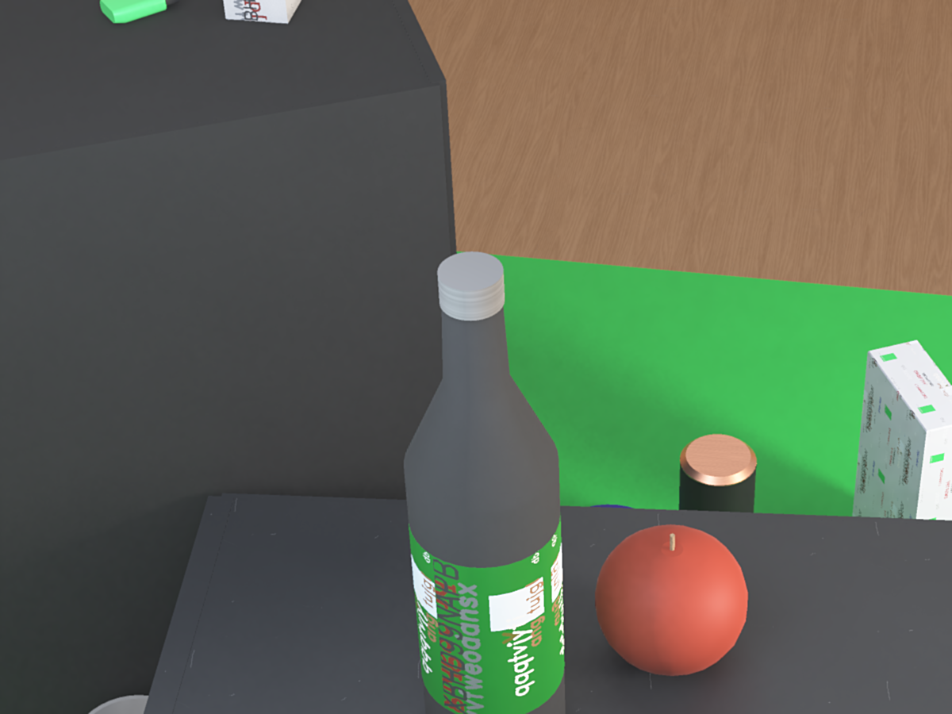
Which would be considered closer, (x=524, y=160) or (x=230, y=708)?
(x=230, y=708)

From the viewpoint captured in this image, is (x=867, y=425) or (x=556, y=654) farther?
(x=867, y=425)

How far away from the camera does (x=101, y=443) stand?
124.5 centimetres

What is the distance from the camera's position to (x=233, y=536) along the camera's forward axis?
1252 mm

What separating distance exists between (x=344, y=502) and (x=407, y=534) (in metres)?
0.049

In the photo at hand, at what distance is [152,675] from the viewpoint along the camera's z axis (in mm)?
1373

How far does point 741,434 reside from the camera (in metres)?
1.665

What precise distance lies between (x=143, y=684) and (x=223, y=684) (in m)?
0.233

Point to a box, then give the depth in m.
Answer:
(904, 437), 1.436 m

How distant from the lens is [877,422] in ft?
4.853

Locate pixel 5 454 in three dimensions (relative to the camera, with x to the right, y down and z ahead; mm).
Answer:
(-280, 58, 1233)

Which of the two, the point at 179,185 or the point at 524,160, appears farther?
the point at 524,160

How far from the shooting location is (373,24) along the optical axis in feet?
3.969

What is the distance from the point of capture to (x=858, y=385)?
170.6 cm

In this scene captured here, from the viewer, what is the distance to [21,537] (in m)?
1.274

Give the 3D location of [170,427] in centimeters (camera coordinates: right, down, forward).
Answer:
(-18.4, 4.2, 125.1)

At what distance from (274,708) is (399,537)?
148 millimetres

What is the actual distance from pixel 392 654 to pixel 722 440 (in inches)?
14.85
